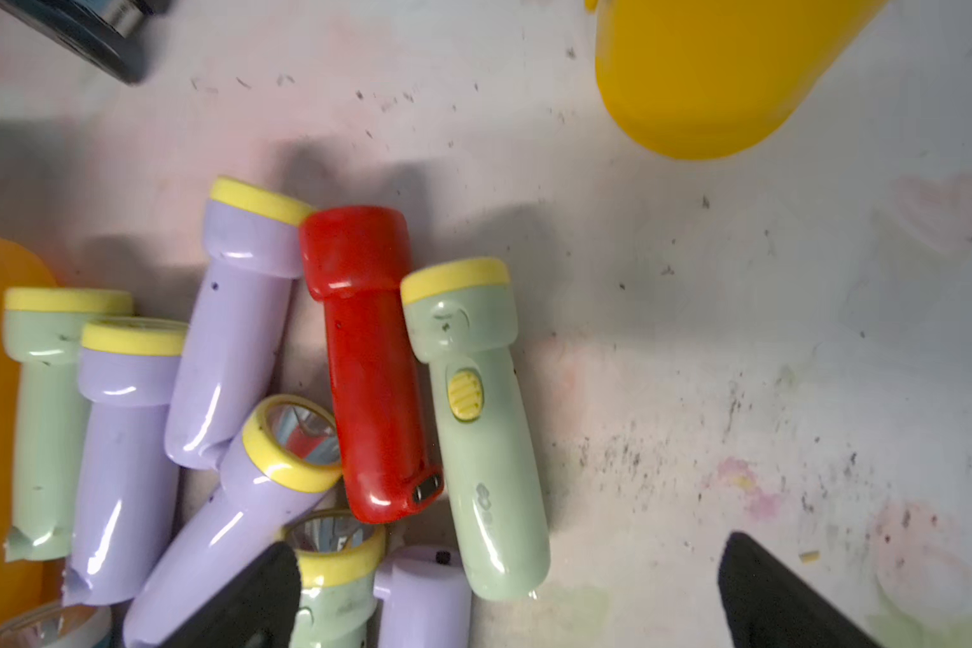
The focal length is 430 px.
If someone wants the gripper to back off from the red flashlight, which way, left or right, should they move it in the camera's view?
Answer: Right.
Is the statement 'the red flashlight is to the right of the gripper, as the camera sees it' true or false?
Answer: False.
